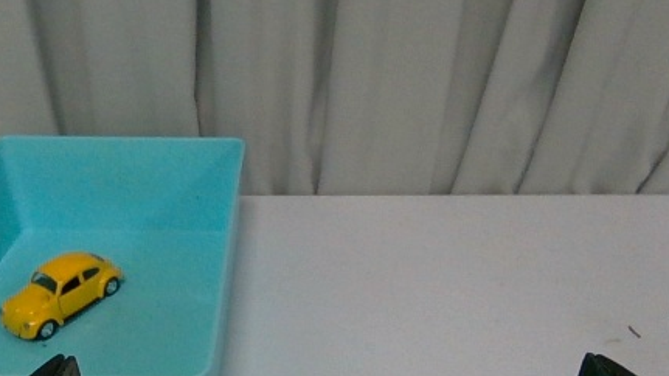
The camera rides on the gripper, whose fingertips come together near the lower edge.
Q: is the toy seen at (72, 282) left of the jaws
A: yes
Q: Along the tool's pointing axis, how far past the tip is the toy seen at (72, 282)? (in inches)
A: approximately 12.2 inches
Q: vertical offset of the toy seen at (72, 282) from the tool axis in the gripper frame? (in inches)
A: down: 7.8 inches
